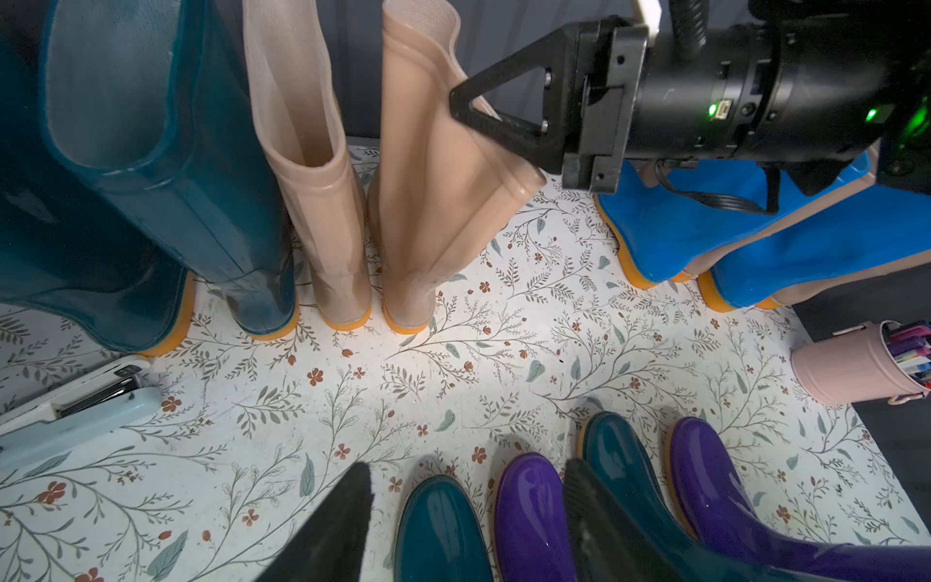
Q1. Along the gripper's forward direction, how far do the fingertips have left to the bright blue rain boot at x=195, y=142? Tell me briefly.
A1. Around 0.094m forward.

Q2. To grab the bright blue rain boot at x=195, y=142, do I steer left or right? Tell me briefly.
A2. Left, judging by the image.

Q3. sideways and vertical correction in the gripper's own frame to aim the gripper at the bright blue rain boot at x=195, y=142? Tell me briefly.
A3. It's 0.120m left and 0.078m up.

